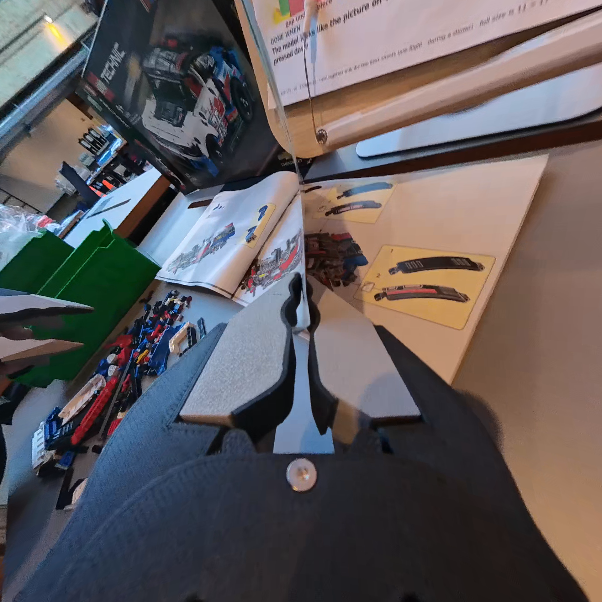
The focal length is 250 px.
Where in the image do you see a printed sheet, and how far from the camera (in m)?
(391, 39), 0.181 m

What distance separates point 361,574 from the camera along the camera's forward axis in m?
0.038

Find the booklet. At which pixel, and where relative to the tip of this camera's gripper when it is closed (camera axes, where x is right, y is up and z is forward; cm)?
(293, 234), offset (-0.9, 6.5, 14.8)

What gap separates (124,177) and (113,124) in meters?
5.468

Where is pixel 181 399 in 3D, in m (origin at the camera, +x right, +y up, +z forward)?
(-0.032, -0.027, 0.068)

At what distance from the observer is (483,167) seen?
20.9 cm

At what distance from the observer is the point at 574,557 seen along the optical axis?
99 millimetres

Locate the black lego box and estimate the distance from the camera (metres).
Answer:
(182, 97), 0.394 metres

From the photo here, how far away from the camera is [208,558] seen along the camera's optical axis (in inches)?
1.56

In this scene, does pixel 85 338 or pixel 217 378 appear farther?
pixel 85 338

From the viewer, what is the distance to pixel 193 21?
0.915 feet

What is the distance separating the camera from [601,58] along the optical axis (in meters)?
0.137

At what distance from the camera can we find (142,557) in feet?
0.130

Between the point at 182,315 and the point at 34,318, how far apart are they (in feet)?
0.518

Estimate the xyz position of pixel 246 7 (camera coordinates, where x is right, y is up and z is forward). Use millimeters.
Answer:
(-49, 267, 230)

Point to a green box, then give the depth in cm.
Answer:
(97, 286), 43.8 cm

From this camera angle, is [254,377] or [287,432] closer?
[254,377]

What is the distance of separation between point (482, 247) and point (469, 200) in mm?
48

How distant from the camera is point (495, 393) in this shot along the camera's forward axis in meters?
0.137

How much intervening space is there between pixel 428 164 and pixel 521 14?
0.367ft

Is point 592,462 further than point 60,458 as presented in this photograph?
No
